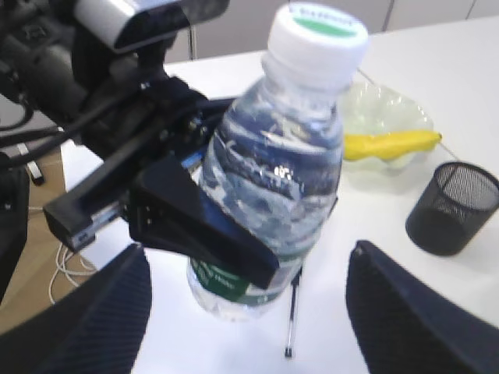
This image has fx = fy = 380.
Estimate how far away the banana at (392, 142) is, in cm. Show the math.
Physical size ≈ 4.3 cm
Opposite edges: (392, 132), (393, 159)
Apparent size = sqrt((393 - 392)^2 + (159 - 132)^2) = 27 px
Depth = focal length * physical size / apparent size = 380 * 4.3 / 27 = 60.5 cm
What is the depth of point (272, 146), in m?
0.186
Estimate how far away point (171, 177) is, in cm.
20.7
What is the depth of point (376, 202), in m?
0.574
